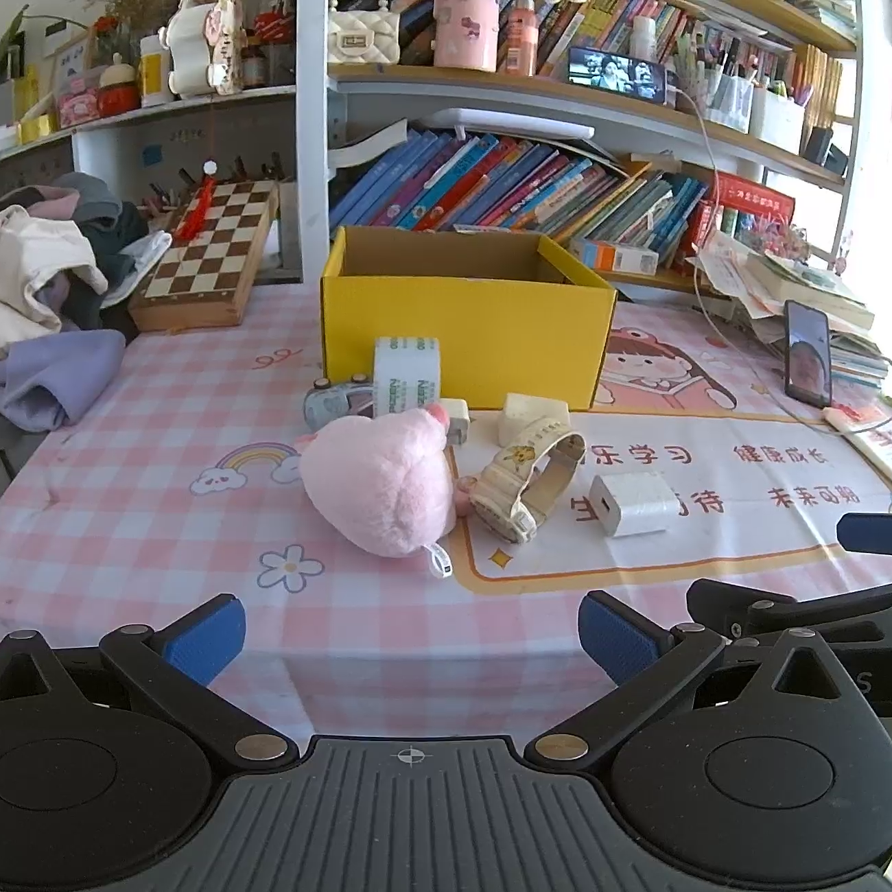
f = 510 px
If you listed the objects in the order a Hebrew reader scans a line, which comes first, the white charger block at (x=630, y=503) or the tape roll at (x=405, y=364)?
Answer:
the white charger block
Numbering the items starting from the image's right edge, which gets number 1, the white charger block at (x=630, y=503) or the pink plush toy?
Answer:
the white charger block
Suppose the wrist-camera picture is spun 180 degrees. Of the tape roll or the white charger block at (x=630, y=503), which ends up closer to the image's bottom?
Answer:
the tape roll
